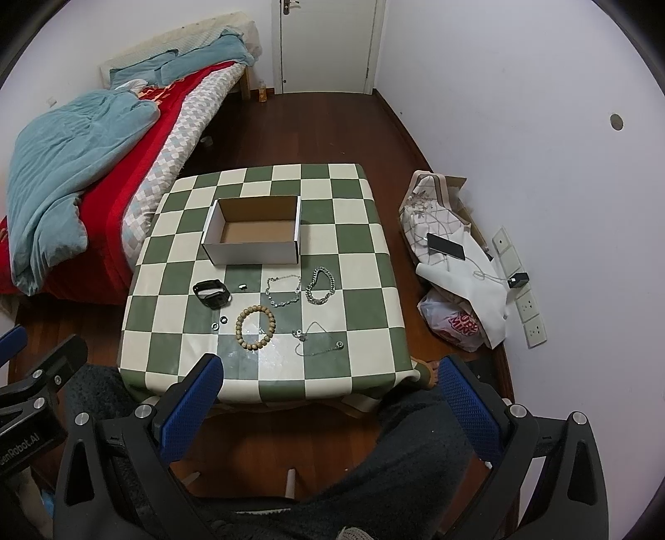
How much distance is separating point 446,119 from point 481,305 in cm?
96.0

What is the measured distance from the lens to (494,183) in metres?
0.783

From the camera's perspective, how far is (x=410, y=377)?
40.6cm

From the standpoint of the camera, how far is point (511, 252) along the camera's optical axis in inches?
29.09

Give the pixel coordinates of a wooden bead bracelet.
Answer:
[254,327]

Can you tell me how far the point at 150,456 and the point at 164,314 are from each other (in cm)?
46.4

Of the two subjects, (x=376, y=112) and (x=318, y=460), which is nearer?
(x=318, y=460)

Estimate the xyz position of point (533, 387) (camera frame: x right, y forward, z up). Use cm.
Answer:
(67.8, 60.1, -35.1)

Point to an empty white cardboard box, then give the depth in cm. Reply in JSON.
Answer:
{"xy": [254, 233], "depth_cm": 51.7}

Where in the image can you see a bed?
[79, 166]

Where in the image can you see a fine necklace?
(316, 339)

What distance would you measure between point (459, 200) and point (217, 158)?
1368 mm

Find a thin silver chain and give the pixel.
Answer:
(284, 290)

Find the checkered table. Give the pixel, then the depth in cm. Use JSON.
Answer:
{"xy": [358, 266], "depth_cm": 49.3}

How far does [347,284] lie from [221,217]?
300 millimetres

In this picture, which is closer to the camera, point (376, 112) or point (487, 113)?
point (487, 113)

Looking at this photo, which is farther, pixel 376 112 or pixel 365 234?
pixel 376 112

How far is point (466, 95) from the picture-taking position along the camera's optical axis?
0.787 metres

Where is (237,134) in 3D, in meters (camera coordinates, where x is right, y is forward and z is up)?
(-0.650, 1.491, 1.036)

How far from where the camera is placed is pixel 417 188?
864 mm

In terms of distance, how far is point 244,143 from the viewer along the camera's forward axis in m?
1.423

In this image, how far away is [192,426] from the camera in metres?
0.071

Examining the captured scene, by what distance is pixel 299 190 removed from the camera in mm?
589
